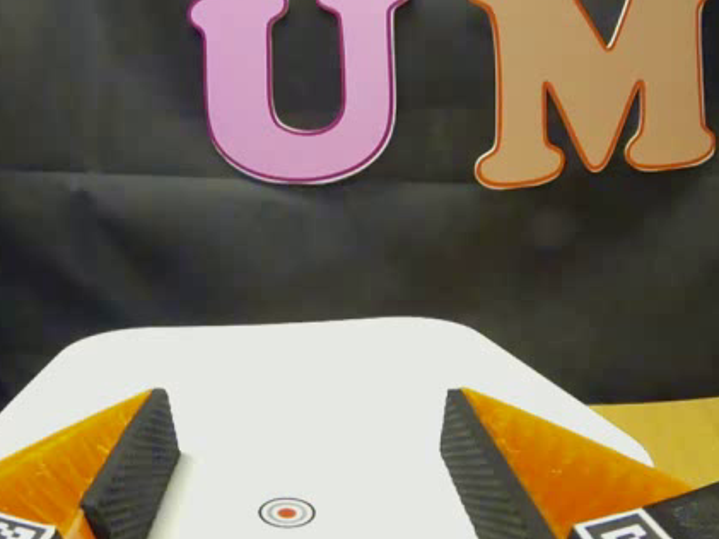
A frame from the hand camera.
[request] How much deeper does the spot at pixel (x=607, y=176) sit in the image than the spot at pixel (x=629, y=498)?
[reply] About 49.2 cm.
